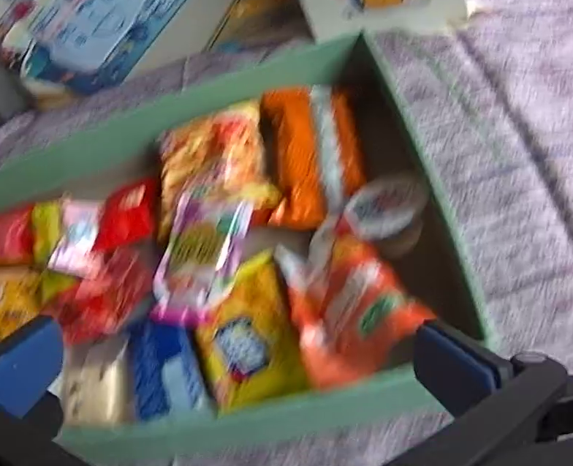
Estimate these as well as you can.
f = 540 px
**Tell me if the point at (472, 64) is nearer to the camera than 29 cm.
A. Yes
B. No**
B. No

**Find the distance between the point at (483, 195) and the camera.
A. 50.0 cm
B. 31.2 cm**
B. 31.2 cm

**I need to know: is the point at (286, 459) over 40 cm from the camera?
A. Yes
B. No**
B. No

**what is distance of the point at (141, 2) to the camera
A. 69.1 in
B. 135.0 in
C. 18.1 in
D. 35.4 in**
C. 18.1 in

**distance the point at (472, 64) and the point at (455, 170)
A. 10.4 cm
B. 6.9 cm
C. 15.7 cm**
A. 10.4 cm

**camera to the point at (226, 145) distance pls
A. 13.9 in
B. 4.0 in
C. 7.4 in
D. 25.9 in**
A. 13.9 in

